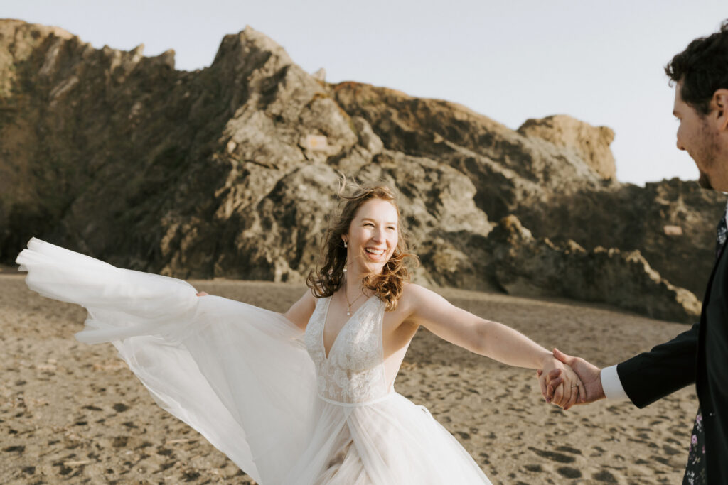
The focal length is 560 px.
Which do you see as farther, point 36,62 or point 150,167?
point 36,62

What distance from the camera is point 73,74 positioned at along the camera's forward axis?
3003cm

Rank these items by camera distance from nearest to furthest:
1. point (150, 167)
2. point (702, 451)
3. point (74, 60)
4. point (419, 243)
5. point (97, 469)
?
point (702, 451) < point (97, 469) < point (419, 243) < point (150, 167) < point (74, 60)

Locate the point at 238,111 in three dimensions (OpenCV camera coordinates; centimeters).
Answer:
(-488, -509, 2195)

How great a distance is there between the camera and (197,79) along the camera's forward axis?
2677cm

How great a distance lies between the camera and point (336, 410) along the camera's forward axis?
2381mm

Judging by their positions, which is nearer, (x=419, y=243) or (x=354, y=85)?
(x=419, y=243)

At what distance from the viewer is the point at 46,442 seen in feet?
14.8

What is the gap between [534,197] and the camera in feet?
72.9

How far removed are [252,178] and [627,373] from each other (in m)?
18.4

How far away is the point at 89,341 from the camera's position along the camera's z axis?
281cm

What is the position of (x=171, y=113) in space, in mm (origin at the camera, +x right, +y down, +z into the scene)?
(-9077, -6073, 26641)

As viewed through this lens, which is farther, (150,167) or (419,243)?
(150,167)

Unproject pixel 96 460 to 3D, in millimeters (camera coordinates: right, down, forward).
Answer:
(-1991, 1624, 4199)

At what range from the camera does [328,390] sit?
2.41m

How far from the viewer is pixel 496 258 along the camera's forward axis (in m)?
17.4

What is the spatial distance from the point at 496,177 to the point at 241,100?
1085 centimetres

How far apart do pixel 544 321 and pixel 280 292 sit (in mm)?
6526

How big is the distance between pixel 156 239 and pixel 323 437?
19.0 m

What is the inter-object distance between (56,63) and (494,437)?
33735 mm

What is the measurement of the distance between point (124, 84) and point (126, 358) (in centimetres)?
2921

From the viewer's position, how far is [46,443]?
449cm

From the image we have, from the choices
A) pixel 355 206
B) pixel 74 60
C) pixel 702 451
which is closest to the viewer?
pixel 702 451
